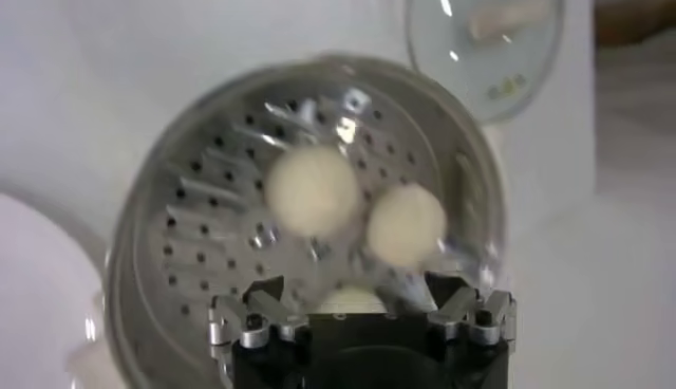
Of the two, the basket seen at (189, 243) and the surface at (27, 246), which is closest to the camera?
the basket seen at (189, 243)
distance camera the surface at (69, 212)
14.1 inches
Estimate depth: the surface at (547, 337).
17.7 inches
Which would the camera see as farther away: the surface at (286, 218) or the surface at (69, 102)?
the surface at (69, 102)
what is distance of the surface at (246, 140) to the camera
10.5 inches
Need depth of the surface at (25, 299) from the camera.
13.9 inches
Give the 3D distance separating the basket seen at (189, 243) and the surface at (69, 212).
7.4 inches
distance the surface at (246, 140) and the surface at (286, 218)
2.7 inches
